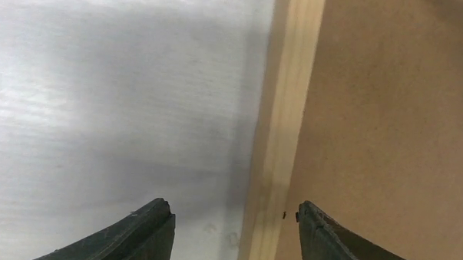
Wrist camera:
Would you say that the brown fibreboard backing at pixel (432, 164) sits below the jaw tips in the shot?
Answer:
No.
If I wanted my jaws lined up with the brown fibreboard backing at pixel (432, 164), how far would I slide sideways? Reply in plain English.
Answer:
The lateral offset of the brown fibreboard backing at pixel (432, 164) from the gripper fingertips is 12.3cm to the right.
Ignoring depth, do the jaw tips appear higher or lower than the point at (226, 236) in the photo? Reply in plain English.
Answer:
In the photo, the jaw tips appear higher than the point at (226, 236).
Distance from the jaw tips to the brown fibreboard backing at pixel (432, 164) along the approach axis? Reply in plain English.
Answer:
The gripper's remaining advance to be level with the brown fibreboard backing at pixel (432, 164) is 5.3cm.
